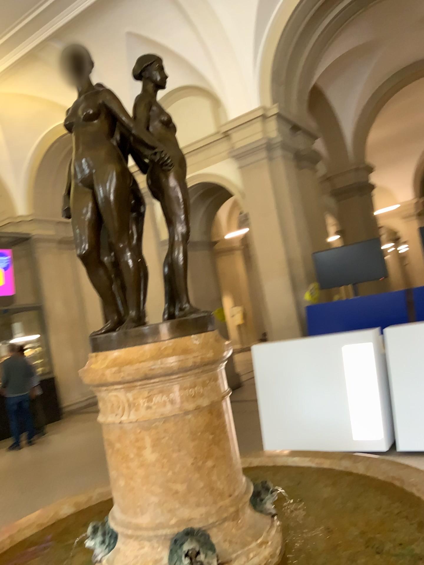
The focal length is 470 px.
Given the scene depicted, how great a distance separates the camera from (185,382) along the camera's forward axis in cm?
147

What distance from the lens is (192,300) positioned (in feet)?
5.77

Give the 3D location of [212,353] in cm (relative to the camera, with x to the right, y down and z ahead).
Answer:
(0, 23, 152)

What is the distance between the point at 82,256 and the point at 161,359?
1.48ft

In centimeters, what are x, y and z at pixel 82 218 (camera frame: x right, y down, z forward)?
(-43, -20, 154)

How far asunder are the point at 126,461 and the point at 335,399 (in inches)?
141

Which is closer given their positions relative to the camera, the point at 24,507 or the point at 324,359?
the point at 24,507

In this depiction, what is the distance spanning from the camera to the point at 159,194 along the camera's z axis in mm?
1642

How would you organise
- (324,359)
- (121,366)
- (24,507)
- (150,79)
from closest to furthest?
(121,366) < (150,79) < (24,507) < (324,359)

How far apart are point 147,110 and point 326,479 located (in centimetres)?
171

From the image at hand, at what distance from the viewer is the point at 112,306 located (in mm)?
1626

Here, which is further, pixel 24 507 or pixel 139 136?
pixel 24 507

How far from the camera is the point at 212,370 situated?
1.52m

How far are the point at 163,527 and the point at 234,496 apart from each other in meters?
0.24

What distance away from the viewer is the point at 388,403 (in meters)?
4.37

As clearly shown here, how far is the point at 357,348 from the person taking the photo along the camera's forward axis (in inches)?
177

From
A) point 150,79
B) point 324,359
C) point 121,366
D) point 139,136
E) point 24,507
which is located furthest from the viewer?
point 324,359

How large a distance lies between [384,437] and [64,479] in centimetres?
313

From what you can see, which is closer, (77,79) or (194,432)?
(194,432)

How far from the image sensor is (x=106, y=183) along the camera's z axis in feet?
4.91

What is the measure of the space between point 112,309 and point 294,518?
3.28ft

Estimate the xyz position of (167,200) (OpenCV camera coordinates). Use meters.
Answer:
(-0.16, -0.28, 1.64)

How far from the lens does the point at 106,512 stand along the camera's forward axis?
2.28 meters
